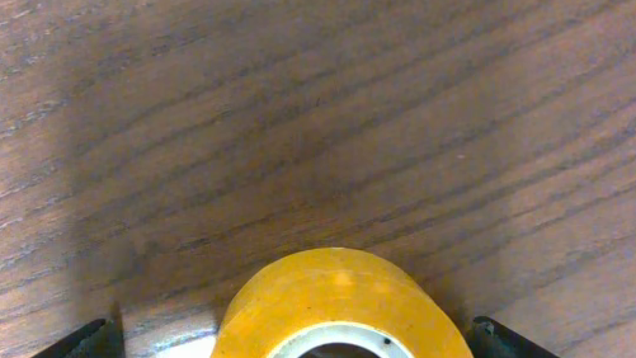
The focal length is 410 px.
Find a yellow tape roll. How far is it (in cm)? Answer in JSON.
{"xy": [333, 296], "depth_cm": 7.7}
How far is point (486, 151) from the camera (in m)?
0.09
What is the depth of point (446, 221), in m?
0.09
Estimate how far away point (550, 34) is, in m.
0.09
